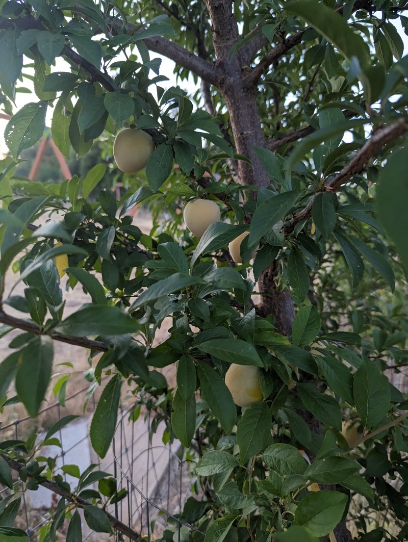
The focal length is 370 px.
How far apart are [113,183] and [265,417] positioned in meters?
0.86

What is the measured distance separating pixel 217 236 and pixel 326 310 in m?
0.90

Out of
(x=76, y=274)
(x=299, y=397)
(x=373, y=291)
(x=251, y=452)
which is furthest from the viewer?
(x=373, y=291)

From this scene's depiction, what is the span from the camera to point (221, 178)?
57cm

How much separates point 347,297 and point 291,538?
1.11 m

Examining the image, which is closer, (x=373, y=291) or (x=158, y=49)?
(x=158, y=49)

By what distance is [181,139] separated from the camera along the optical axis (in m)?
0.41

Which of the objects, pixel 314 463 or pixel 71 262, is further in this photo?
pixel 71 262

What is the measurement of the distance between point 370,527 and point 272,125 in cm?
92

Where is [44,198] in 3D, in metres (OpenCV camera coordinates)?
(-0.11, -0.05, 0.26)

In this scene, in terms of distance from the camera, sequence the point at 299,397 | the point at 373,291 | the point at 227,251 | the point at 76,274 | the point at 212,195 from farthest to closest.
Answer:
the point at 373,291 → the point at 227,251 → the point at 212,195 → the point at 299,397 → the point at 76,274

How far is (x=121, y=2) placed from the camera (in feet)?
1.77

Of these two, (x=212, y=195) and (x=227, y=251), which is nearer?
(x=212, y=195)

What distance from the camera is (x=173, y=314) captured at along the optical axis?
13.7 inches

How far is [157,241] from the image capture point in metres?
0.52

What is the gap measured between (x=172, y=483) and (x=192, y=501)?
0.70 meters

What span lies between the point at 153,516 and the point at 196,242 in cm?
76

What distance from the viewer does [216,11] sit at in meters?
0.53

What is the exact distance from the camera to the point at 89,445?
1.45 m

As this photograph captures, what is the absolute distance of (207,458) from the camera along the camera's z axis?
346 millimetres

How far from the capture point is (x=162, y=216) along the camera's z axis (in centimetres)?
118

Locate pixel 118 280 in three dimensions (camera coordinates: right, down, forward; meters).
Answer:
(-0.09, 0.01, 0.40)

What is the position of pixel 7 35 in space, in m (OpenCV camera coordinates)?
(-0.17, -0.20, 0.32)
